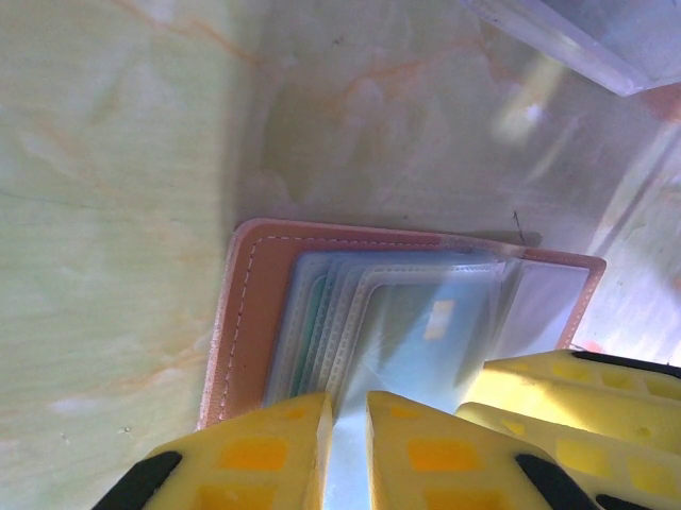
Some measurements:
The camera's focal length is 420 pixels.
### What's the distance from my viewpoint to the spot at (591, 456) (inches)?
Approximately 3 inches.

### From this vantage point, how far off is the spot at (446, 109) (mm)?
Approximately 97 millimeters.

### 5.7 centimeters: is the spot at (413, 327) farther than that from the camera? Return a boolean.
True

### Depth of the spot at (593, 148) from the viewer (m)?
Approximately 0.15 meters.

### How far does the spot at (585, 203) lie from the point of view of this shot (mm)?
Approximately 170 millimeters.

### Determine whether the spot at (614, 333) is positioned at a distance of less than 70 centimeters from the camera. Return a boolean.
True

